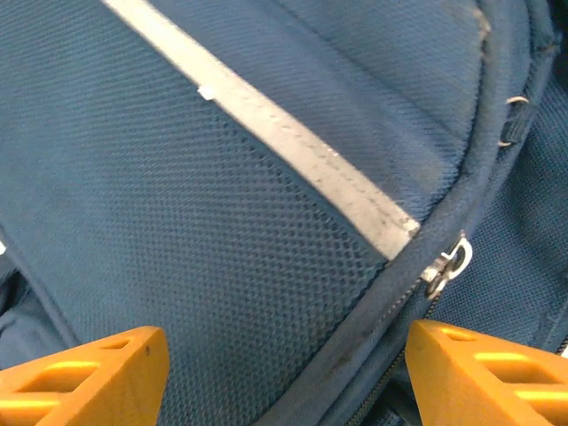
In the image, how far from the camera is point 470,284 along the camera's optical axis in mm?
131

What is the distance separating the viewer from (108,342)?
0.265 ft

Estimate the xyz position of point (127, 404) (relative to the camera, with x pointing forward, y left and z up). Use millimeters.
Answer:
(72, 32, -40)

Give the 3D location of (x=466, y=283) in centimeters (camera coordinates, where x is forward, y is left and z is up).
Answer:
(13.1, -7.0, -2.7)

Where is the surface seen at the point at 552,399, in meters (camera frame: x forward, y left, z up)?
(0.058, -0.045, -0.031)

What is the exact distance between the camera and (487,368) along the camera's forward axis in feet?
0.23

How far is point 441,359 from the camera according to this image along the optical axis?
0.07 m

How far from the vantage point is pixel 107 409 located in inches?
2.56

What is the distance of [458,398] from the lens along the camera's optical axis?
6.8 cm

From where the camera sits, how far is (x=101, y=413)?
63 mm

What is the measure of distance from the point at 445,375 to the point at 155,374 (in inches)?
2.69

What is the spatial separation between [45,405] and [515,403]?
0.08 m

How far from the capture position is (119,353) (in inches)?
2.94

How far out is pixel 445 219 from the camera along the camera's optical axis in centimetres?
8.5
